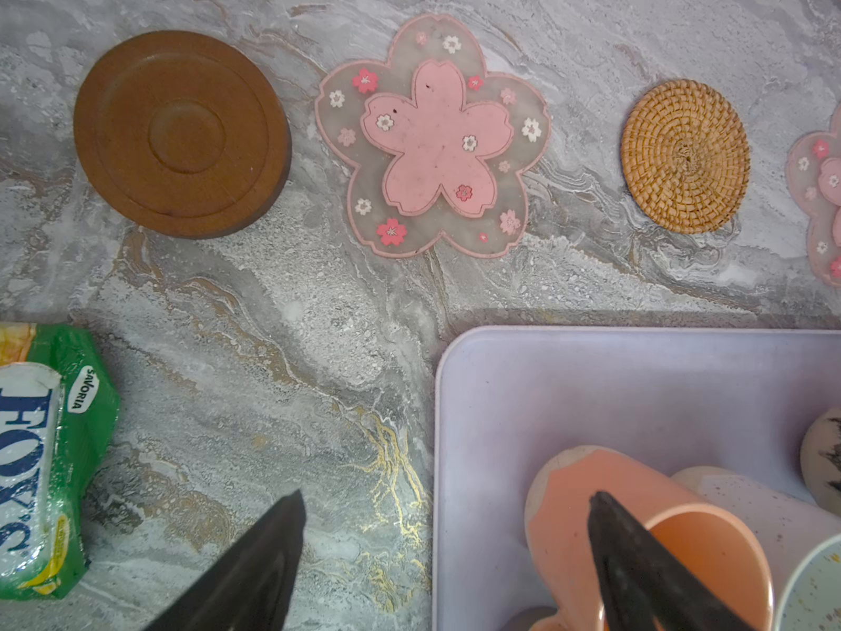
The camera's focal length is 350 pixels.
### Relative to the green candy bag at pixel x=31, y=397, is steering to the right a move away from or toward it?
away from

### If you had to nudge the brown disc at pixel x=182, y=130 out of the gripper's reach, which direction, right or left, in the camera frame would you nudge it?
left

